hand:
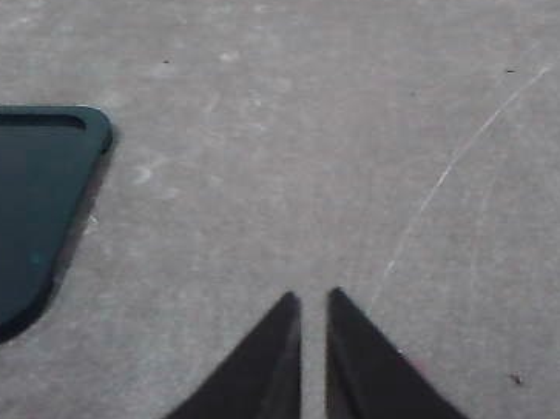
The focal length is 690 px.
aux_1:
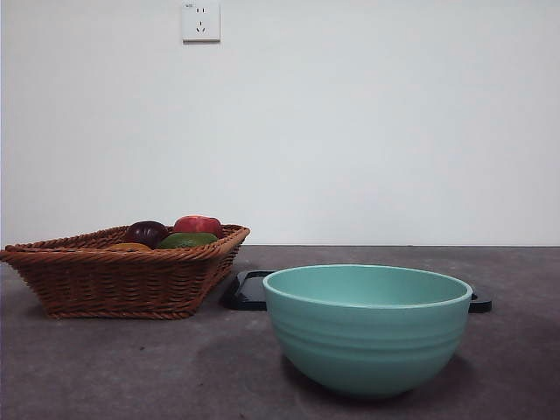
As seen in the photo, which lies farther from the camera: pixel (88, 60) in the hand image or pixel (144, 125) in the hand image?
Pixel (88, 60) in the hand image.
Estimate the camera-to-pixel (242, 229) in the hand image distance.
31.8 centimetres.
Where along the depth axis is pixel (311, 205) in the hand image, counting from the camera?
33.3 centimetres.
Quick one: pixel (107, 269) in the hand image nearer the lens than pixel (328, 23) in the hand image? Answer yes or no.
Yes.
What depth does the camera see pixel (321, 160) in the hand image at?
36.2 centimetres.
